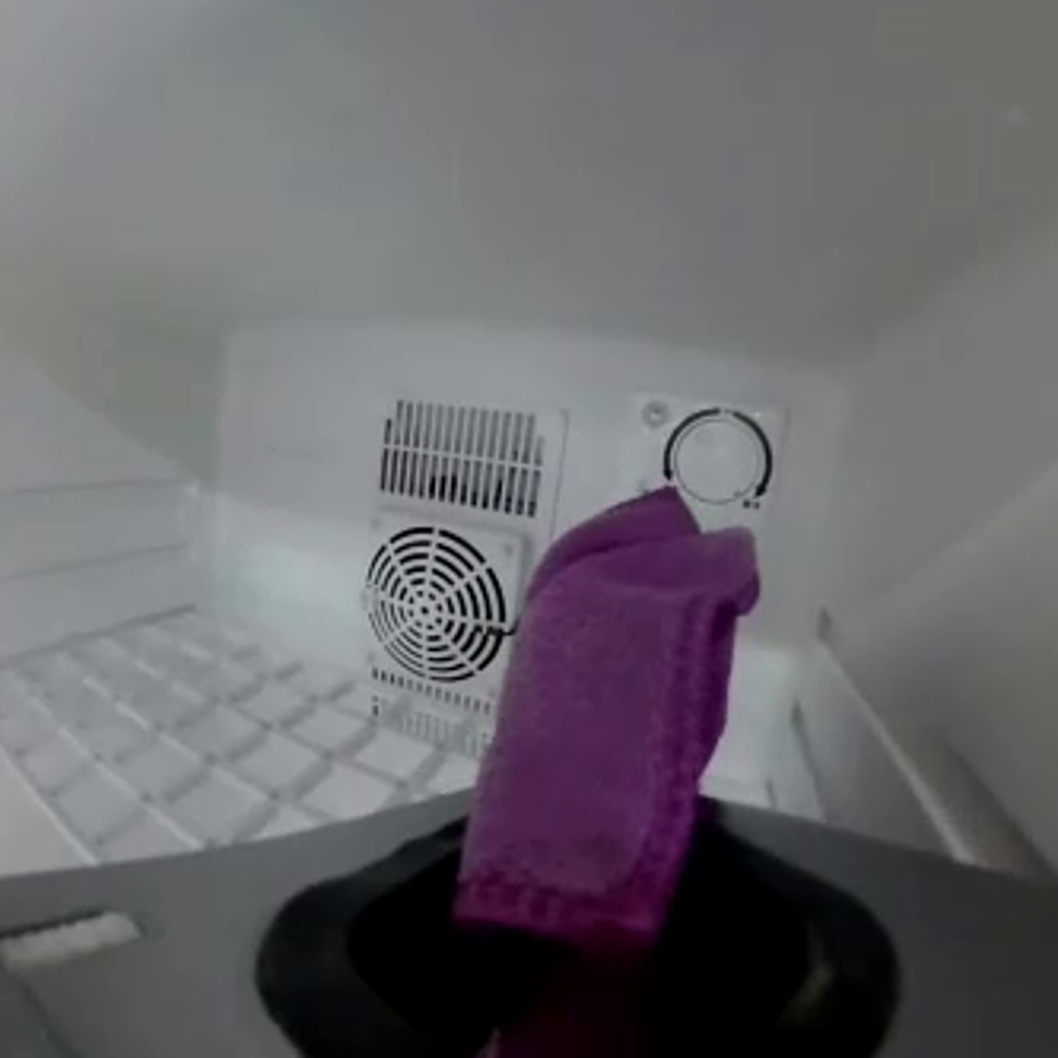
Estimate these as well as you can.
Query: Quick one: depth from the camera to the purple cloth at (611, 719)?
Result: I'd estimate 0.078 m.
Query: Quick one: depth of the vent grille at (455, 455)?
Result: I'd estimate 0.219 m.
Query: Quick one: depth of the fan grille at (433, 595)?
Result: I'd estimate 0.225 m.
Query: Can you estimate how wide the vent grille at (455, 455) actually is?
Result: Somewhere near 0.046 m.
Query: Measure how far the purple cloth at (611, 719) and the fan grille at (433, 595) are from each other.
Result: Straight line: 0.167 m.
